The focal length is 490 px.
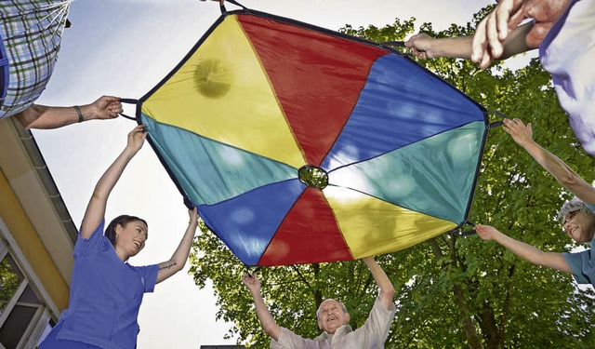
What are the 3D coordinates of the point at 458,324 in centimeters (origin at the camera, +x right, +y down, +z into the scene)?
(340, 316, 1024)

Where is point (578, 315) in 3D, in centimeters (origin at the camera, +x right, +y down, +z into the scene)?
(591, 295, 1021)

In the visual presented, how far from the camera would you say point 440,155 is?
4613mm

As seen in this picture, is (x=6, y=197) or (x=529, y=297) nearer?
(x=6, y=197)

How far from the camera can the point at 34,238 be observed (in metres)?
6.81

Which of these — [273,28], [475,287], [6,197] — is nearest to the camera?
[273,28]

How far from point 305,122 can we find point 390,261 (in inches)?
352

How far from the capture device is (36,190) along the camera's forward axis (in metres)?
6.43

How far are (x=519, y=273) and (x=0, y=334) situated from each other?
30.5 ft

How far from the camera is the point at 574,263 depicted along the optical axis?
3520 millimetres

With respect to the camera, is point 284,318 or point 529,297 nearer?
point 529,297

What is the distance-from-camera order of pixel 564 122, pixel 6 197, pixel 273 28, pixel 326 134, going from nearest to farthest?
1. pixel 273 28
2. pixel 326 134
3. pixel 6 197
4. pixel 564 122

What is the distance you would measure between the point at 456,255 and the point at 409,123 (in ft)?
24.0

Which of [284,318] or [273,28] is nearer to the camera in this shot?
[273,28]

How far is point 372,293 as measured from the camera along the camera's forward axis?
41.9ft

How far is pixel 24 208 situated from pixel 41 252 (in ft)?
2.63

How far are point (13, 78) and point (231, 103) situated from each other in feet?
9.45

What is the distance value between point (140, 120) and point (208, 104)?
0.62m

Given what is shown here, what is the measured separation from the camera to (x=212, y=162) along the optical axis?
15.8 ft

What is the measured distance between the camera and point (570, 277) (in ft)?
34.6

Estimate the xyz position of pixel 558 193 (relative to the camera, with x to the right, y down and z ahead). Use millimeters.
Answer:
(4463, 318, 8312)

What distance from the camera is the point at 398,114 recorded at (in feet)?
14.4

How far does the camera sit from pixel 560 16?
1.26 metres
